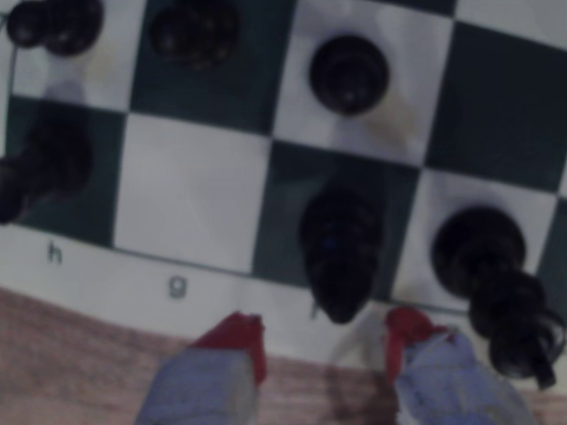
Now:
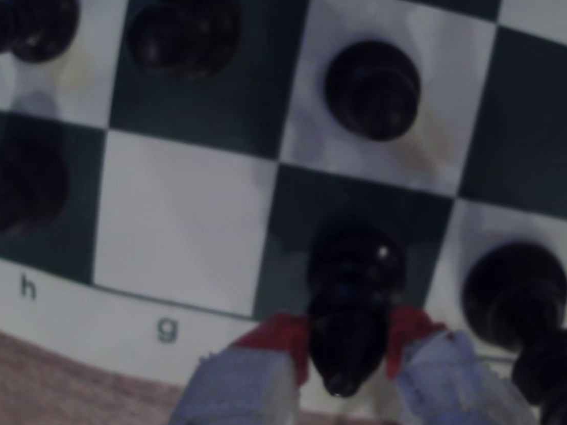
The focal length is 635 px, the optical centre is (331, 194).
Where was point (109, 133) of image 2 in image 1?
[130, 115]
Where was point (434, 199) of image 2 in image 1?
[403, 168]
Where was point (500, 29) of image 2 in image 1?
[456, 23]
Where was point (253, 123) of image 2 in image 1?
[250, 105]
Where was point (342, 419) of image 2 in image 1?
[332, 369]
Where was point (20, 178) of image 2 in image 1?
[53, 152]
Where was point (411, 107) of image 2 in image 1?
[377, 86]
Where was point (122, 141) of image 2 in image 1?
[141, 122]
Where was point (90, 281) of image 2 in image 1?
[110, 245]
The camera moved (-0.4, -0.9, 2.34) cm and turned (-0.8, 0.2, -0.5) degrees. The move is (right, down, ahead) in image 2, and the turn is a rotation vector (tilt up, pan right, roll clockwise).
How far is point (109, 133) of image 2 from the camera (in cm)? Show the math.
In image 1: (130, 115)
Lens distortion: too large to triangulate
Depth by eye ≈ 12.2 cm
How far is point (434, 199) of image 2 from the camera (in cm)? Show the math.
In image 1: (403, 168)
Lens distortion: small
With the camera's turn undone = (403, 168) rotated by (0.8, -0.2, 0.5) degrees = (401, 160)
Disparity in y = 160 - 199 = -39 px
Pixels from centre = 160 - 194 = -34 px
Depth = (focal length · move down - pixels from centre · move ahead) / disparity = (635 · (-0.9) - (-34) · 2.34) / (-39) = (-571.5 - (-79.56)) / (-39) = -491.94 / (-39) = 12.6 cm
